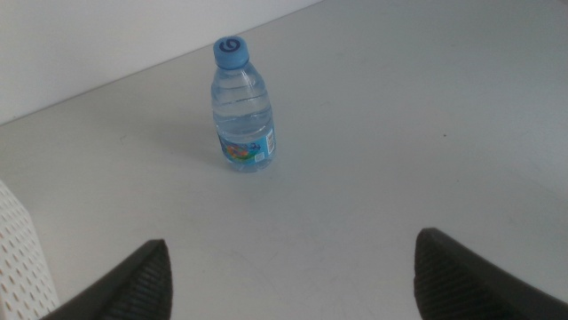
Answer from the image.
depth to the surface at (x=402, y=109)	52.9 cm
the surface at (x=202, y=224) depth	44.2 cm
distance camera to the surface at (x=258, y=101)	41.7 cm
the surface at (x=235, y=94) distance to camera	39.6 cm
